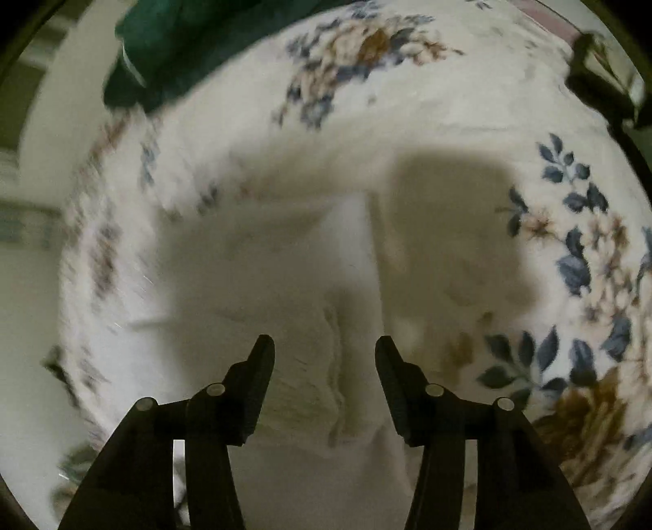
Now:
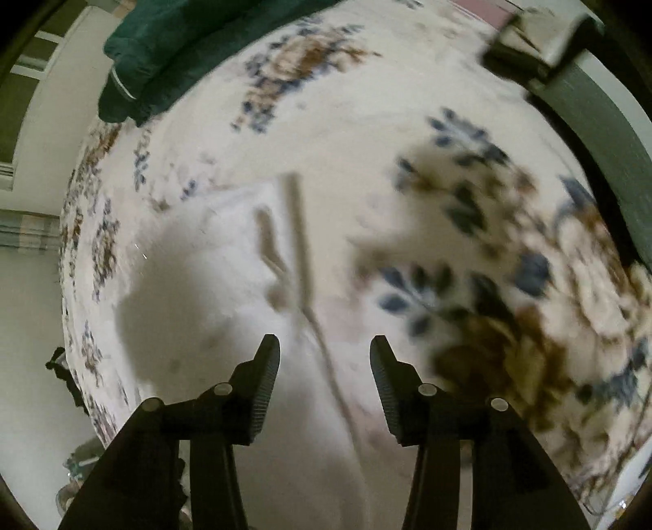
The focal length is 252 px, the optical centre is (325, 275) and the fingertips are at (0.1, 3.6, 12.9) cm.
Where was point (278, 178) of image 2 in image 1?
[342, 191]
